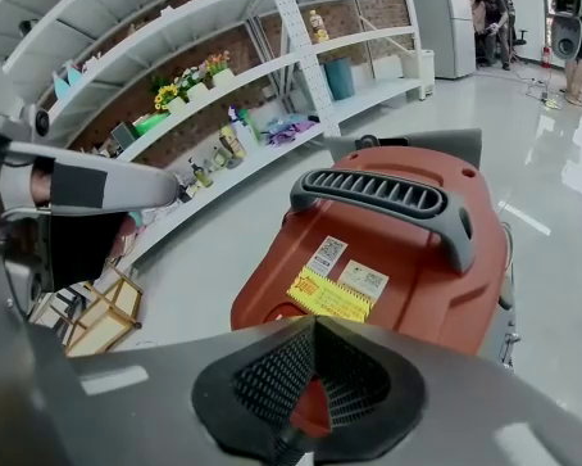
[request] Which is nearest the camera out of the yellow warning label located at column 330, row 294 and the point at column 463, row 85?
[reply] the yellow warning label located at column 330, row 294
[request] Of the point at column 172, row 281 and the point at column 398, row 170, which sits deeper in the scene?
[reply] the point at column 172, row 281
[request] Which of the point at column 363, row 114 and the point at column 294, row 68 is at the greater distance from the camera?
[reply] the point at column 363, row 114
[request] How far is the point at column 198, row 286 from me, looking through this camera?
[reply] 80.9 cm
